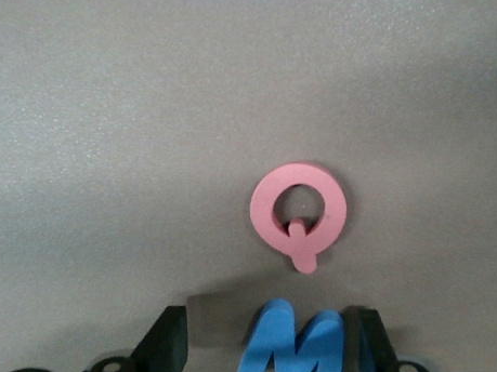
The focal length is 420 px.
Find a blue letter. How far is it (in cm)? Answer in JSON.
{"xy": [317, 348], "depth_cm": 14.8}
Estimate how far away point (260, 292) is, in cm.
15.5
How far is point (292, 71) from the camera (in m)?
0.142
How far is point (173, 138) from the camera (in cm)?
14.6
